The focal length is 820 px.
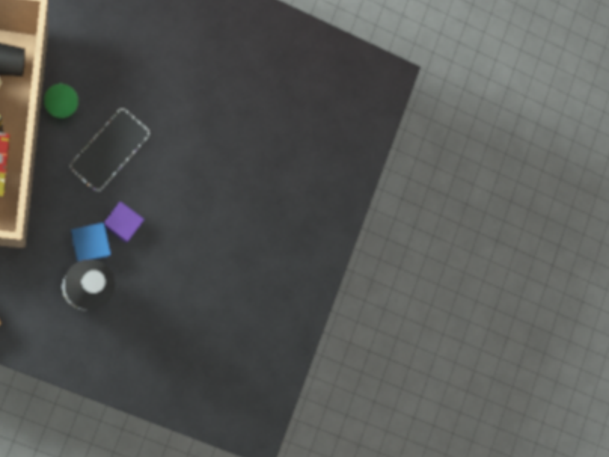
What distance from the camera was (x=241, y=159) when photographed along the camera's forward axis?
1483 mm

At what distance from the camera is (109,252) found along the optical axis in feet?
4.400

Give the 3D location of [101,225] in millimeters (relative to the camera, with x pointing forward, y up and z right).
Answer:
(1342, 6, -339)

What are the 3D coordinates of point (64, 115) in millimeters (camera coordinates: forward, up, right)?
(1359, 193, -408)

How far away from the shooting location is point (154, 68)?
4.761 ft

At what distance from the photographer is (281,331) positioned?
1.474 meters

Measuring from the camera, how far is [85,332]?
1368 mm

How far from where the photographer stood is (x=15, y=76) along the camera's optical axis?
1.340 meters

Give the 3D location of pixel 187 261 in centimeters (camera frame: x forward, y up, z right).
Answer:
(143.4, -5.8, -20.7)

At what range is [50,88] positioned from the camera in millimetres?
1352

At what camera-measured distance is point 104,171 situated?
1398 millimetres

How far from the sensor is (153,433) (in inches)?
79.48
